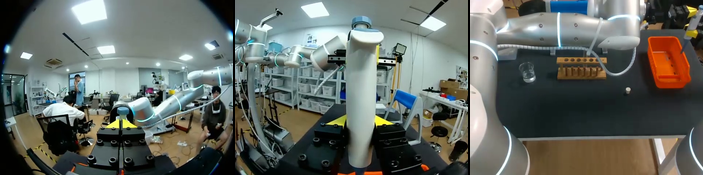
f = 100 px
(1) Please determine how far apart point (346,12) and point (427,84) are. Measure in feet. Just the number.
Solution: 10.5
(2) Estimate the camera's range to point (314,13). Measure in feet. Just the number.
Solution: 6.2
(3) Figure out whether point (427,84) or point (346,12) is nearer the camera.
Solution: point (346,12)
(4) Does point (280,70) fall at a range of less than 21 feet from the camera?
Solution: Yes.
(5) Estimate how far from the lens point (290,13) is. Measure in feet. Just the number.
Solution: 5.6
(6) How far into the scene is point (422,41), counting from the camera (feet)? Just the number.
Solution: 7.7
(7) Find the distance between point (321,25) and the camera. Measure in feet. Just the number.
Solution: 8.7
